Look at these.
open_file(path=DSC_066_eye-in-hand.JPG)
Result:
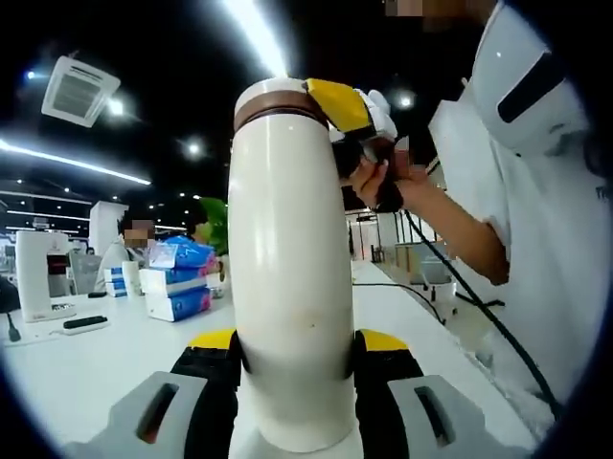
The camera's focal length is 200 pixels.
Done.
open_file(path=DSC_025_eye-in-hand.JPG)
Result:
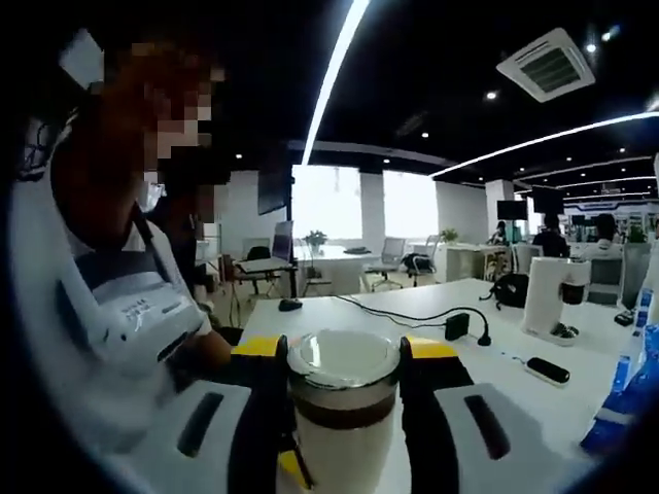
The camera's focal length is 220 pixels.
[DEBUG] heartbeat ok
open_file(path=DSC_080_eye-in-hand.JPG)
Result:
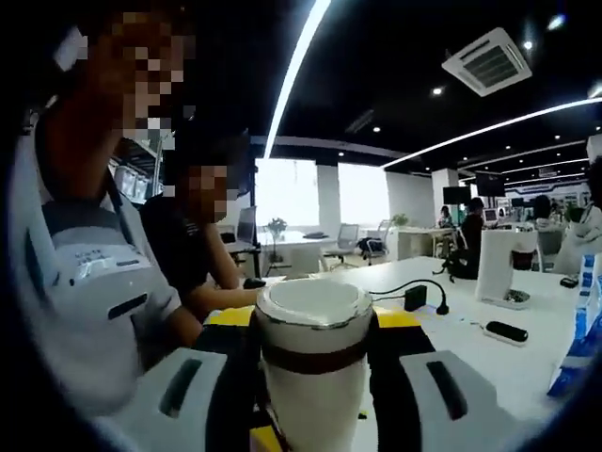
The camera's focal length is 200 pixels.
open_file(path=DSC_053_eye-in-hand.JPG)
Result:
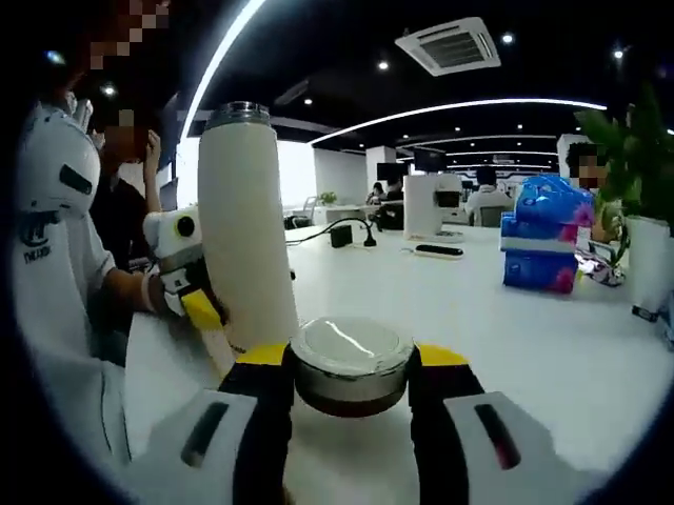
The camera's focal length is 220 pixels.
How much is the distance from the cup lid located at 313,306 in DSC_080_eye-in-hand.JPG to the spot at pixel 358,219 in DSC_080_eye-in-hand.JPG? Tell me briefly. It's about 537.8 centimeters.
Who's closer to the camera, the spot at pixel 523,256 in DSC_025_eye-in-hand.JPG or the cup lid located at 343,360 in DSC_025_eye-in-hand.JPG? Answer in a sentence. Pretty sure it's the cup lid located at 343,360 in DSC_025_eye-in-hand.JPG.
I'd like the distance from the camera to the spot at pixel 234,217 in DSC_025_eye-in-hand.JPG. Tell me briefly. Its depth is about 405.2 centimeters.
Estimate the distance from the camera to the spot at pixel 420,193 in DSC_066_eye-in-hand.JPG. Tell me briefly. Maybe 23.3 centimeters.
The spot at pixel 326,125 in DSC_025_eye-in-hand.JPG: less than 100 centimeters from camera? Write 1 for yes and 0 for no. 0
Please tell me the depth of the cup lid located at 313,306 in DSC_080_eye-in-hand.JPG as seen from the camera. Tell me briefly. It's roughly 8.6 centimeters from the lens.
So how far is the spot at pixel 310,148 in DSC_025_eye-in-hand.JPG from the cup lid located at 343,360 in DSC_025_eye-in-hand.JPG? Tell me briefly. Roughly 430.2 centimeters in a straight line.
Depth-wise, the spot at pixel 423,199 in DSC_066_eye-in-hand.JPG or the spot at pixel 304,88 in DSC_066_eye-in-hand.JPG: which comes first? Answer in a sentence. The spot at pixel 304,88 in DSC_066_eye-in-hand.JPG is nearer the lens.
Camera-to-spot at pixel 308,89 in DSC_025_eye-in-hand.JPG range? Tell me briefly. I'd say 242.7 centimeters.
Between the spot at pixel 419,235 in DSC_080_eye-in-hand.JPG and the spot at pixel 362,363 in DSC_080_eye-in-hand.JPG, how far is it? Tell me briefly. Looks like 396.1 centimeters.
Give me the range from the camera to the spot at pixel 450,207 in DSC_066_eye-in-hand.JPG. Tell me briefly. About 23.8 centimeters from the camera.
